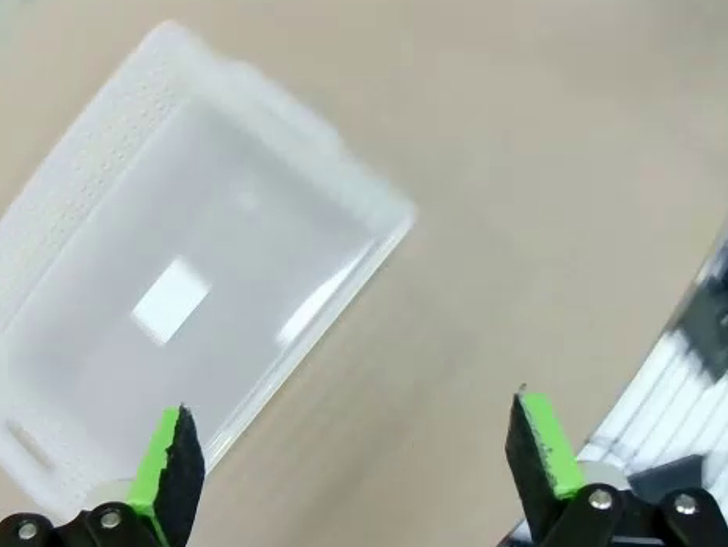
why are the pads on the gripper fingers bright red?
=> they're not red, they're green and black
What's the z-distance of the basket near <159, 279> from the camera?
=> 400 mm
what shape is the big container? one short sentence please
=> it's a rectangle with rounded corners.
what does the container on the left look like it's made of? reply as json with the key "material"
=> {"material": "plastic"}
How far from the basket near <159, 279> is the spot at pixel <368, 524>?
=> 237 mm
